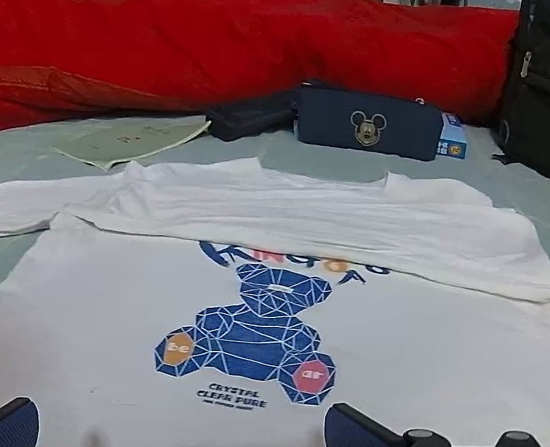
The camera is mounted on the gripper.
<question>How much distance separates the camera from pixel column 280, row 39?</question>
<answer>I'd say 72.8 centimetres.</answer>
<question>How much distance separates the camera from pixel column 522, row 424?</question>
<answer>I'd say 20.3 centimetres.</answer>
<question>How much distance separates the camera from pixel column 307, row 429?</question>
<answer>I'd say 20.3 centimetres.</answer>
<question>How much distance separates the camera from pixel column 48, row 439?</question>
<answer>I'd say 18.3 centimetres.</answer>
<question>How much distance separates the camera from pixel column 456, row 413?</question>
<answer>I'd say 21.3 centimetres.</answer>
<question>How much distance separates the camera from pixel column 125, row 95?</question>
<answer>I'd say 71.8 centimetres.</answer>
